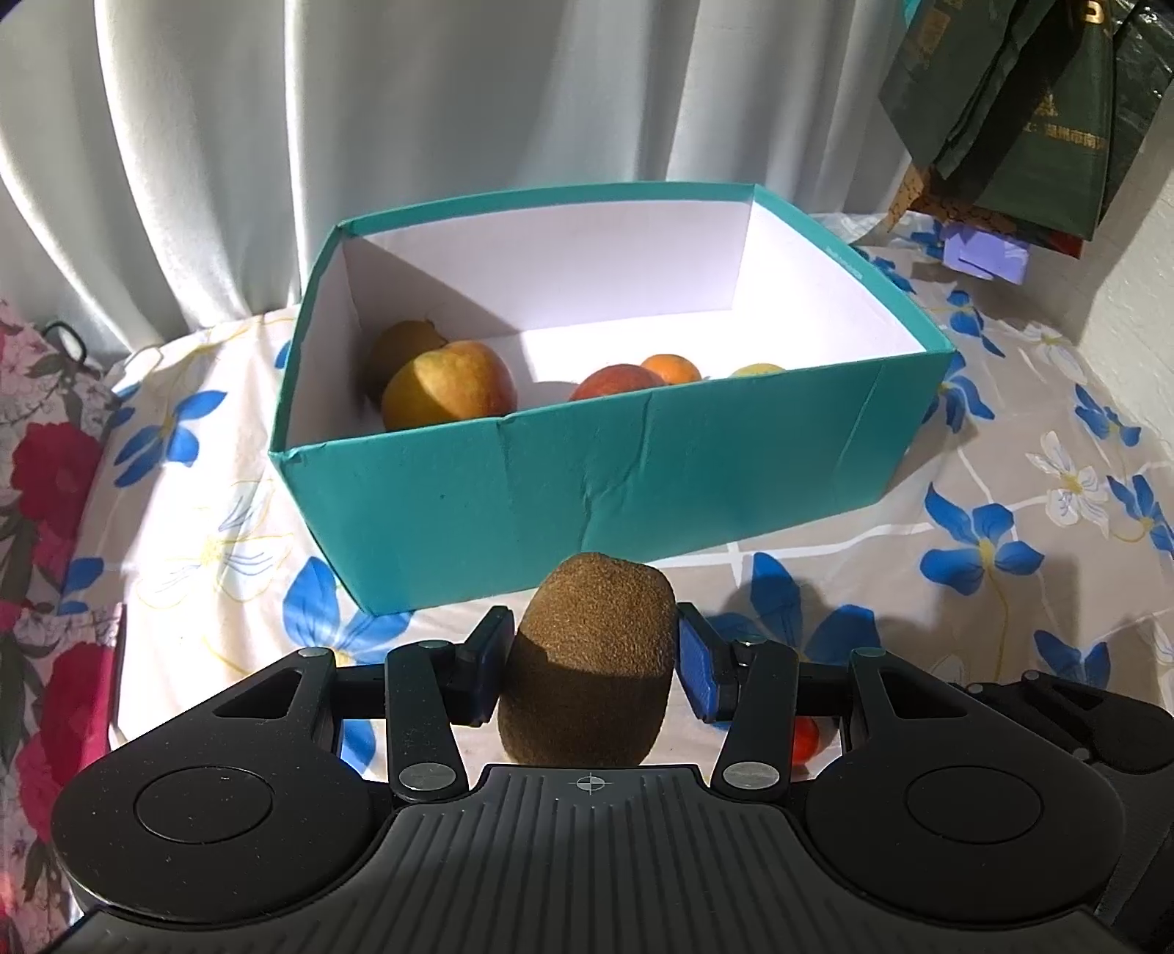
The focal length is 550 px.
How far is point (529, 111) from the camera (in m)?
0.384
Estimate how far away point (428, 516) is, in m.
0.191
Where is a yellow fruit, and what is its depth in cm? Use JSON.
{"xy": [462, 379], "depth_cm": 25.0}
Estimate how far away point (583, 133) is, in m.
0.413
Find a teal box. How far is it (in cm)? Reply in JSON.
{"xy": [577, 279], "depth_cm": 35.8}
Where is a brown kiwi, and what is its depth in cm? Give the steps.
Location: (588, 671)
Edges: (511, 651), (671, 675)
Size in the image = sqrt((671 - 511)^2 + (675 - 651)^2) = 162 px
Physical size: about 3.7 cm
Depth = focal length * physical size / size in the image = 550 * 3.7 / 162 = 12.6 cm
